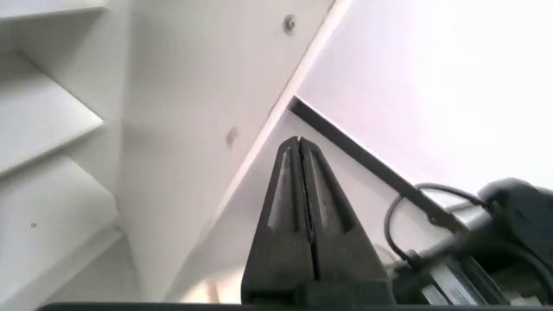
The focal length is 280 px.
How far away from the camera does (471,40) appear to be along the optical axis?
571mm

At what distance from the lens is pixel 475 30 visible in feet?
1.859

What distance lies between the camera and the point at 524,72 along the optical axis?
578 mm
